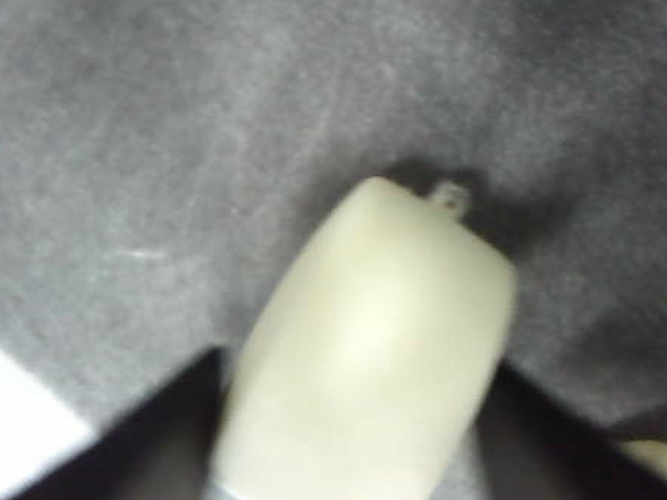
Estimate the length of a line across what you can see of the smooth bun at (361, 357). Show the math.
Actual size ≈ 3.7 cm
Edges: (269, 302), (471, 423)
Apparent size = sqrt((471 - 269)^2 + (423 - 302)^2) = 235 px
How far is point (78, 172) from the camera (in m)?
0.135
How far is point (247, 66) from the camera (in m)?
0.125
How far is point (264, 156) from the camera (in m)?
0.128
